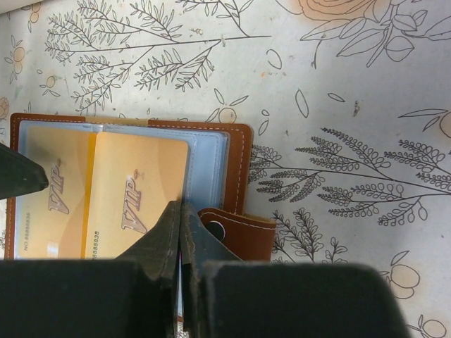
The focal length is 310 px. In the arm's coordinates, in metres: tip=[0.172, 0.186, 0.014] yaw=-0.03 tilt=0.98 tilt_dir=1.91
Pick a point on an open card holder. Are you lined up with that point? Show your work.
Open card holder: at (239, 158)
Where the gripper would land, going straight down: (191, 207)
Gap right in the picture ≈ 0.027 m
Gap up in the picture ≈ 0.024 m
Picture right, in the arm's axes = (cos(yaw), sin(yaw)) = (cos(-0.03), sin(-0.03)) = (1.000, -0.030)
Picture up, in the arm's axes = (-sin(yaw), cos(yaw)) = (0.030, 1.000)
Move = gap right · picture right + gap up · picture up = 0.027 · (1.000, -0.030) + 0.024 · (0.030, 1.000) = (0.028, 0.023) m
Goal = tip + move = (0.172, 0.186) + (0.028, 0.023) = (0.200, 0.209) m
Length of the move = √(0.028² + 0.023²) = 0.036 m
Lined up (within 0.02 m)? 0.036 ≥ 0.02, so no
